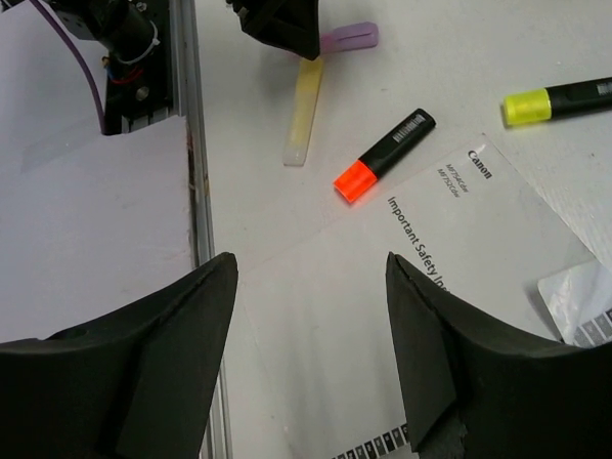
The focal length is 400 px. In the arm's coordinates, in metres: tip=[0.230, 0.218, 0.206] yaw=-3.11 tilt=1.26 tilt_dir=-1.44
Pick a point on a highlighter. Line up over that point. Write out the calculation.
Highlighter: pixel (574, 99)
Where the gripper would land: (393, 321)
Gap right in the picture ≈ 0.155 m
Gap up in the picture ≈ 0.163 m
Picture right, in the arm's axes = (cos(yaw), sin(yaw)) = (cos(-3.11), sin(-3.11)) = (-1.000, -0.032)
Picture up, in the arm's axes = (-sin(yaw), cos(yaw)) = (0.032, -1.000)
Move = gap right · picture right + gap up · picture up = 0.155 · (-1.000, -0.032) + 0.163 · (0.032, -1.000) = (-0.150, -0.168) m
Target = tip + move = (0.230, 0.218) + (-0.150, -0.168) = (0.080, 0.050) m
Length of the move = √((-0.150)² + (-0.168)²) = 0.225 m
Lined up to begin with (within 0.02 m)? 0.225 ≥ 0.02, so no
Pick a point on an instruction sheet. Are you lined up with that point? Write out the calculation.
Instruction sheet: pixel (467, 220)
Where the gripper would land: (393, 321)
Gap right in the picture ≈ 0.063 m
Gap up in the picture ≈ 0.074 m
Picture right, in the arm's axes = (cos(yaw), sin(yaw)) = (cos(-3.11), sin(-3.11)) = (-1.000, -0.032)
Picture up, in the arm's axes = (-sin(yaw), cos(yaw)) = (0.032, -1.000)
Move = gap right · picture right + gap up · picture up = 0.063 · (-1.000, -0.032) + 0.074 · (0.032, -1.000) = (-0.061, -0.076) m
Target = tip + move = (0.230, 0.218) + (-0.061, -0.076) = (0.169, 0.142) m
Length of the move = √((-0.061)² + (-0.076)²) = 0.097 m
Lined up (within 0.02 m)? 0.097 ≥ 0.02, so no
